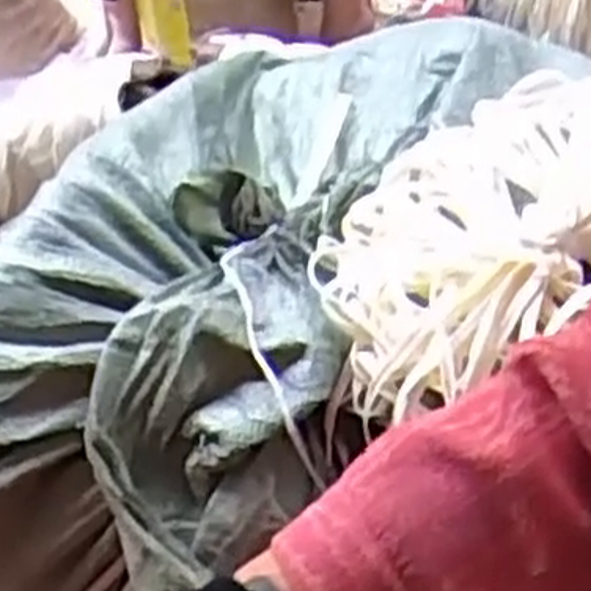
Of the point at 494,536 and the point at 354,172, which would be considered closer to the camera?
the point at 494,536

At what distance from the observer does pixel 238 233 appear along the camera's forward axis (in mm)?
849

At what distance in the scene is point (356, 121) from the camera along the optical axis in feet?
3.18

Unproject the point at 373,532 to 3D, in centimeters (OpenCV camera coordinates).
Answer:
(2.4, 7.4, 36.5)

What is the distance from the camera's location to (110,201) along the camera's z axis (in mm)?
835

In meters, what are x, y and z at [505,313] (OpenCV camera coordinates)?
(0.127, 0.011, 0.700)

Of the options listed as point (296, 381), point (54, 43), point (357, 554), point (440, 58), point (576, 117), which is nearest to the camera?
point (357, 554)

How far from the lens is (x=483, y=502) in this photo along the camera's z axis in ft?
1.21

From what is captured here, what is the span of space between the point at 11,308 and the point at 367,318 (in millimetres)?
241

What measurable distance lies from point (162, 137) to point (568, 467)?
0.62 meters

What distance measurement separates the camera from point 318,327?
2.487ft

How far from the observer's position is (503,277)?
2.295 feet

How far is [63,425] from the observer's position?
76.9cm

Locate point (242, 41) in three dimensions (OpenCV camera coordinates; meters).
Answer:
(-0.057, -0.275, 1.261)

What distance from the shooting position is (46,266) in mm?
805

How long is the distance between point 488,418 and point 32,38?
1.48m

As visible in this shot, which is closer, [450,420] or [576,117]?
[450,420]

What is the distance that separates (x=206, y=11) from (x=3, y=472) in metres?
0.83

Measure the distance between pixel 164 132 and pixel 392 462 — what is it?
0.60 m

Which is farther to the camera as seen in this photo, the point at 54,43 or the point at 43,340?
the point at 54,43

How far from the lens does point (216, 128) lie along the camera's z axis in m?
1.03

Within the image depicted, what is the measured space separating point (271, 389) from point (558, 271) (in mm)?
194

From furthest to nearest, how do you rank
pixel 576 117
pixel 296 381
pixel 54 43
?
pixel 54 43 > pixel 576 117 > pixel 296 381
